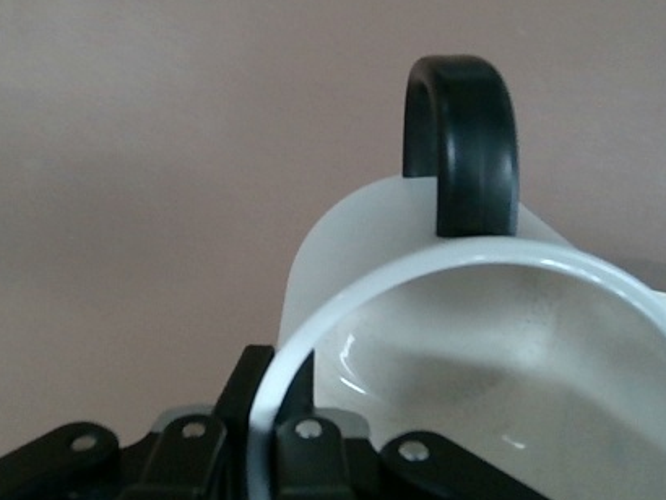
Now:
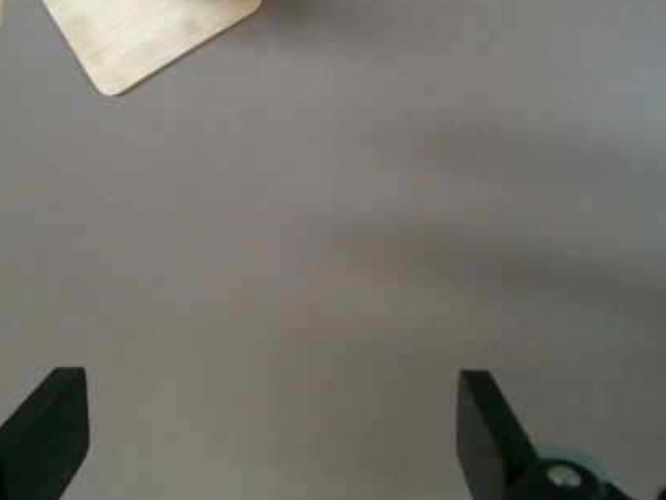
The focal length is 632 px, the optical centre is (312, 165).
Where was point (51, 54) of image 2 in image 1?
out of view
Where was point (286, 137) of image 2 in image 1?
[18, 111]
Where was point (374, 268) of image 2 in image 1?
[114, 271]
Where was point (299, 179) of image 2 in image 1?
[31, 161]
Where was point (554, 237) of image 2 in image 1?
hidden
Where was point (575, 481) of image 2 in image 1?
on the gripper
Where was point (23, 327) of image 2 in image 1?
out of view
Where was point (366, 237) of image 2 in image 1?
[106, 233]
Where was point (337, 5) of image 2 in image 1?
out of view
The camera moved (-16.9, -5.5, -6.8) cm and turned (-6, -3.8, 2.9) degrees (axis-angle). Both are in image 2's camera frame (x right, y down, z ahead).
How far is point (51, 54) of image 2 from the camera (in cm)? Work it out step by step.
Same point in image 1: out of view, so can't triangulate
Estimated depth ≈ 54.3 cm
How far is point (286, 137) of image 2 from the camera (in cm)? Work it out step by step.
Same point in image 1: (18, 111)
Lens distortion: small
Corrected for the turn = (18, 111) rotated by (6, 3.8, -2.9) degrees = (60, 60)
Shift in x = 60 - 286 = -226 px
Pixels from centre = 60 - 312 = -252 px
Depth = (focal length × move right - pixels from centre × move ahead) / shift = (632 × (-16.9) - (-252) × (-6.8)) / (-226) = (-10680.8 - 1713.6) / (-226) = -12394.4 / (-226) = 54.8 cm
